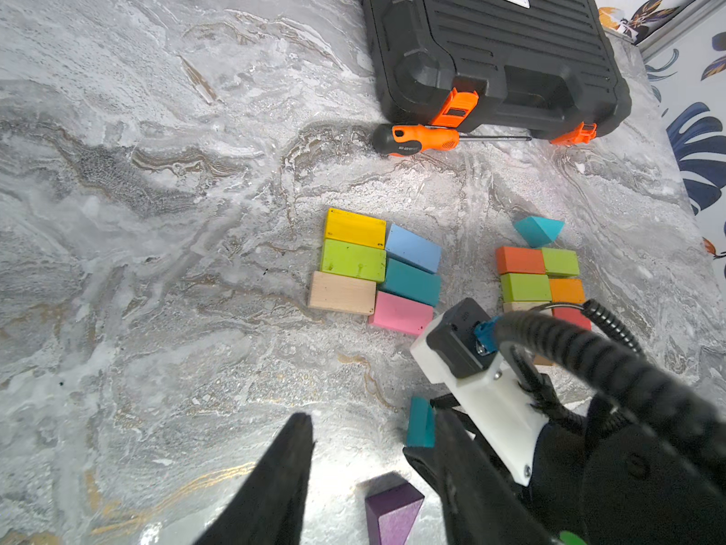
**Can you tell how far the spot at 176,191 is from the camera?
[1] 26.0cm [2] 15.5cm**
[1]

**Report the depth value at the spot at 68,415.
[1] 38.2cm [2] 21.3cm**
[2]

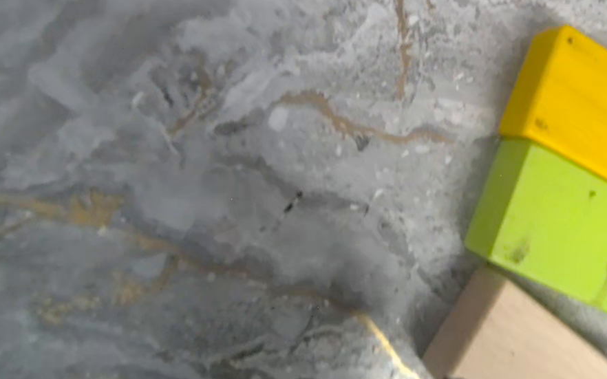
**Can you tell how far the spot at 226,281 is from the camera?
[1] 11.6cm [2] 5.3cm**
[1]

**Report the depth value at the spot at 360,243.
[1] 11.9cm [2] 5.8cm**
[1]

